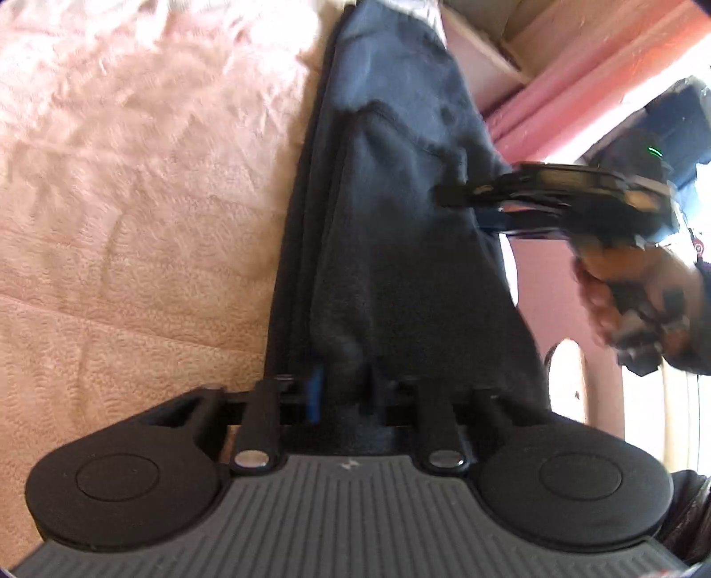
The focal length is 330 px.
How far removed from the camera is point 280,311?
0.181m

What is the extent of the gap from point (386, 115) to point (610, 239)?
0.642 ft

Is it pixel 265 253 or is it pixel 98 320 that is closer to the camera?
pixel 98 320

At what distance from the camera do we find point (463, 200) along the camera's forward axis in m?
0.196

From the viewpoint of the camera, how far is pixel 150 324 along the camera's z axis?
0.152m

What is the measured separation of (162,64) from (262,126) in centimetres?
13.1

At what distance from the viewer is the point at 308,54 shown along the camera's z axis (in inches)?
12.05

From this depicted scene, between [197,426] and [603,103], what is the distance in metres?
1.110

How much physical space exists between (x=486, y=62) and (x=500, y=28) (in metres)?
0.265

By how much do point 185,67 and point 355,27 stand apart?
237 millimetres

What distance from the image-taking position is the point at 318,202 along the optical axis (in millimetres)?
211

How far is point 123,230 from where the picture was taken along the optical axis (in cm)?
16.1

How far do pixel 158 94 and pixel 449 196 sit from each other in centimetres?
24.3

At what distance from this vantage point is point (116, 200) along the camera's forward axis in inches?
6.47

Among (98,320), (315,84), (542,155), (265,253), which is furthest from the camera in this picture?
(542,155)

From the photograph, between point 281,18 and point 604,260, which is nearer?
point 604,260

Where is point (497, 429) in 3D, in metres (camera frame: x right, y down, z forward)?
(0.035, 0.034, 0.071)

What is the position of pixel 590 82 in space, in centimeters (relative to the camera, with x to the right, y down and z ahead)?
(72.1, -63.1, 66.5)

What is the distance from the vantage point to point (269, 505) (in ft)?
0.162

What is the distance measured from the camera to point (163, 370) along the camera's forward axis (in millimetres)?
146

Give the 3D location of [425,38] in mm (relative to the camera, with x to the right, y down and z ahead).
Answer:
(112, -385, 394)

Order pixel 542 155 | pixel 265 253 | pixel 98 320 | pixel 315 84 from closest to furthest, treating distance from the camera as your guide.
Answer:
pixel 98 320, pixel 265 253, pixel 315 84, pixel 542 155
